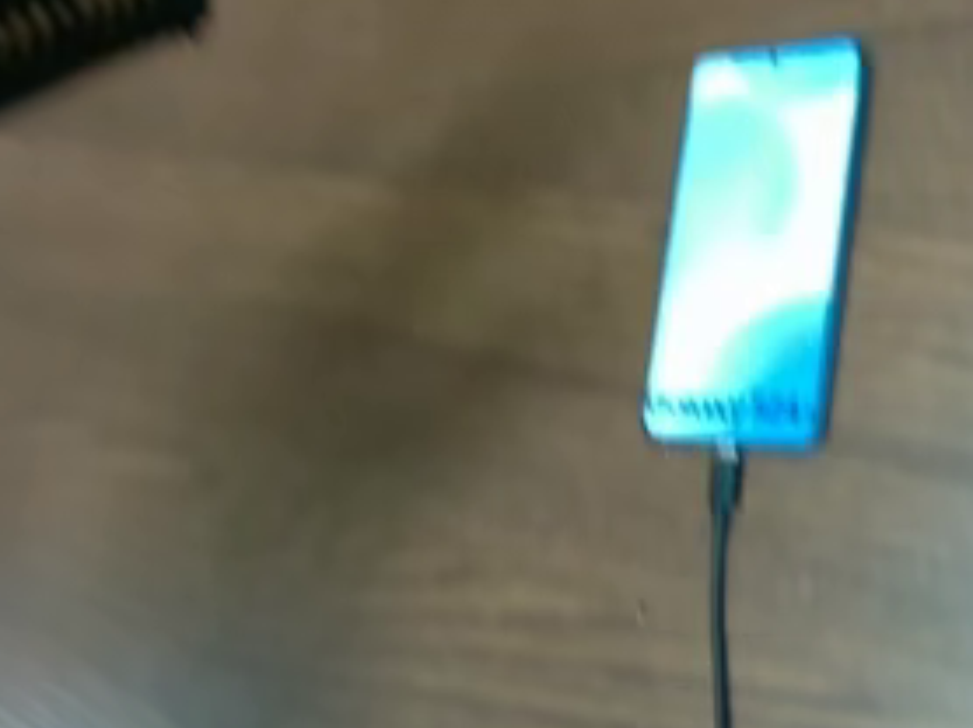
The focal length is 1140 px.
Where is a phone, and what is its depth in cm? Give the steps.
Position in the image: (771, 120)
Opposite edges: (731, 447), (780, 48)
Apparent span = √((780 - 731)² + (447 - 48)²) = 402 px
True span ≈ 16.0 cm
Depth = focal length × true span / apparent span = 1140 × 16.0 / 402 = 45.4 cm
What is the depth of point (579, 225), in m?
0.49
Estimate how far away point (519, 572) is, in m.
0.47
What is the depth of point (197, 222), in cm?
62.5
